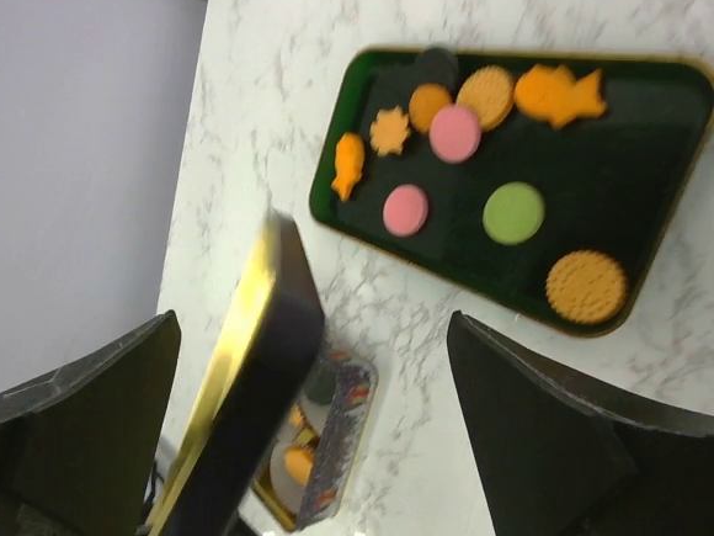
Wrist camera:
Query: To crop this photo so the lid stays in but the orange cookie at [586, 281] is cut off, which side should I trim from, right or left?
Result: right
Query: If the lid started tipping sideways toward the orange cookie, which side of the lid, left or right as the camera sees it, would need a brace?
Result: right
Query: Assuming the lid and the orange cookie were identical in real size, which would cover more pixels, the lid or the orange cookie?
Result: the lid
